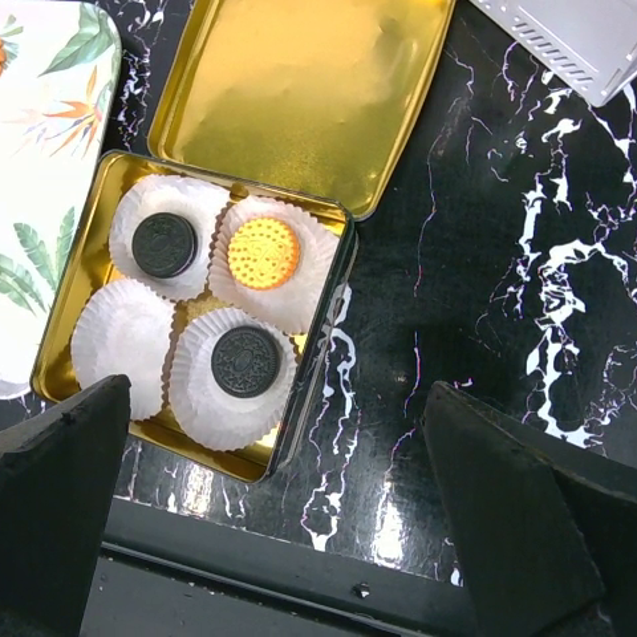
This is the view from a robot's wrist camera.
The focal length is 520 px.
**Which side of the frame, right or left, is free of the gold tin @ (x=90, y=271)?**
right

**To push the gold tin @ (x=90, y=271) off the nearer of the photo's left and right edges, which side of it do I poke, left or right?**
right

